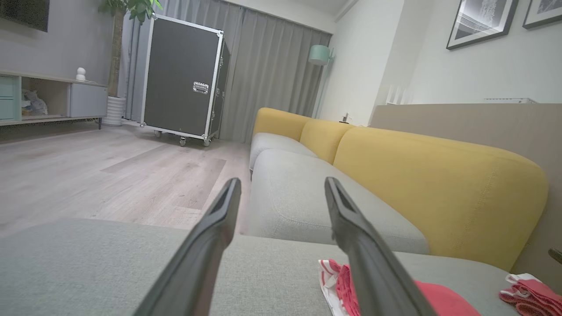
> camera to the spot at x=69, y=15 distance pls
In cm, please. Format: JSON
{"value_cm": 197}
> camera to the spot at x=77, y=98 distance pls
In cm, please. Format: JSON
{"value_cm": 191}
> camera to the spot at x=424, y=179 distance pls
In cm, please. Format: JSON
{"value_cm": 83}
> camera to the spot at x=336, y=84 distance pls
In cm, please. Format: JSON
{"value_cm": 284}
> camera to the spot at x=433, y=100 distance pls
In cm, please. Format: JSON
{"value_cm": 157}
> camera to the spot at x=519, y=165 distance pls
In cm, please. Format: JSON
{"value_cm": 63}
